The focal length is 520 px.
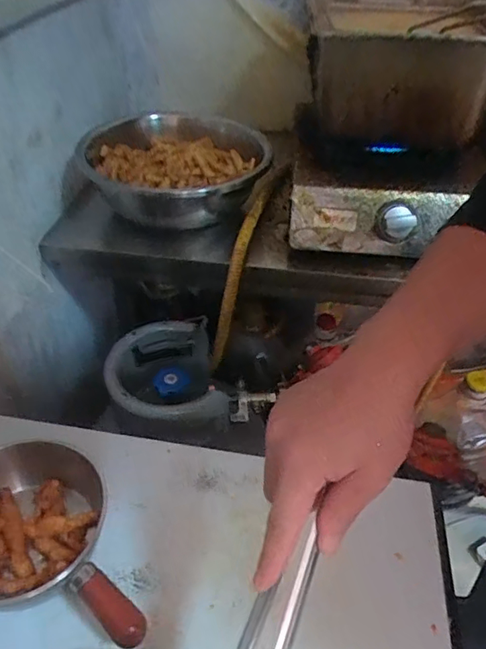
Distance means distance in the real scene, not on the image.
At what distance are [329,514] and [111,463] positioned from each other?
1.023ft

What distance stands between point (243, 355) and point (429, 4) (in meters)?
0.693

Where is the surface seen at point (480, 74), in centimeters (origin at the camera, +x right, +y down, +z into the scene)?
(28.7, -30.2, 62.6)

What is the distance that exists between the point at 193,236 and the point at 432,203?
34.2 centimetres

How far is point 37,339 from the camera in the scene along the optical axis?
798 millimetres

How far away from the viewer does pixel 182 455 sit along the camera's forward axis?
582mm

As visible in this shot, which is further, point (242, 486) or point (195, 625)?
point (242, 486)

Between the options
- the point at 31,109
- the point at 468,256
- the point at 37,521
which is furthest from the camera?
the point at 31,109

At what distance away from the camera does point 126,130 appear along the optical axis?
838 mm

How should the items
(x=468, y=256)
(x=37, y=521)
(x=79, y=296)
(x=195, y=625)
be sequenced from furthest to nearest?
(x=79, y=296)
(x=37, y=521)
(x=195, y=625)
(x=468, y=256)

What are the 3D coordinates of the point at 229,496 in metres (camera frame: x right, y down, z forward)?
(-0.014, 0.180, 0.541)

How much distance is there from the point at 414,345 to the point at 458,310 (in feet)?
0.129

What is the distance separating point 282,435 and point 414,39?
50.7 cm

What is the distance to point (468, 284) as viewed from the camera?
0.349 metres

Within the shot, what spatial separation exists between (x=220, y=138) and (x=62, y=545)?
26.74 inches

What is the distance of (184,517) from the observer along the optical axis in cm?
52.4

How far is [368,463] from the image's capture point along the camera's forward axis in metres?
0.308

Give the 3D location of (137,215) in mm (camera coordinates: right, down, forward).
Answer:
(-154, -158, 756)

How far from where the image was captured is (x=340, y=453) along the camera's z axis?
1.011 ft

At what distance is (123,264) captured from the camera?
0.746m

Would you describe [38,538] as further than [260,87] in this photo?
No

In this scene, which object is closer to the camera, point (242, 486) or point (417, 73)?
point (242, 486)

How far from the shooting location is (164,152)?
832mm
